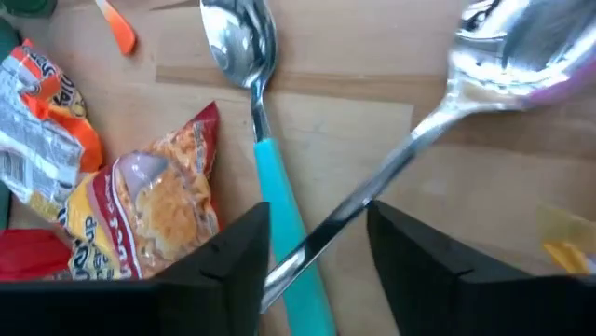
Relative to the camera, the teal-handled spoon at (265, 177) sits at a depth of 13 cm.
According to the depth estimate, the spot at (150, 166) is 15 cm from the camera.
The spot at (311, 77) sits 13 cm from the camera.
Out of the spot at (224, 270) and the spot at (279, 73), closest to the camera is the spot at (224, 270).
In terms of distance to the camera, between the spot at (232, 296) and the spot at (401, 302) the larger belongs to the spot at (401, 302).
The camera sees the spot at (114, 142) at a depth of 21 cm.
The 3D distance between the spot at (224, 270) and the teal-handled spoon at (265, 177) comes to 7 cm.
